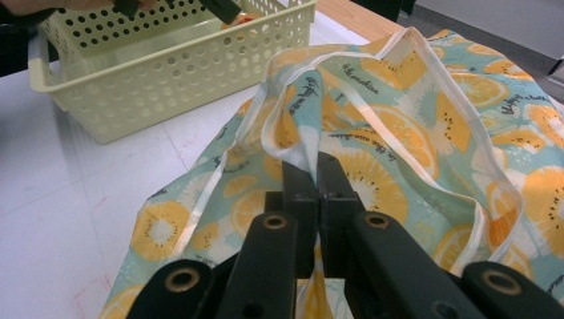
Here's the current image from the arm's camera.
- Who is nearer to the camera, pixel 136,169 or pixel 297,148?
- Pixel 297,148
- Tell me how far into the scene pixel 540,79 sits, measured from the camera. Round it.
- 126 cm
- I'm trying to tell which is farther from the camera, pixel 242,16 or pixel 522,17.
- Pixel 522,17
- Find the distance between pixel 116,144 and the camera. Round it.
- 31 cm
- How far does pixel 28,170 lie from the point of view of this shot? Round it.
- 30 cm
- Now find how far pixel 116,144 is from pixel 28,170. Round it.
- 9 cm
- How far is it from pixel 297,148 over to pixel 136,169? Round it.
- 24 cm
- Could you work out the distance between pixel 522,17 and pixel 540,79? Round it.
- 28 cm
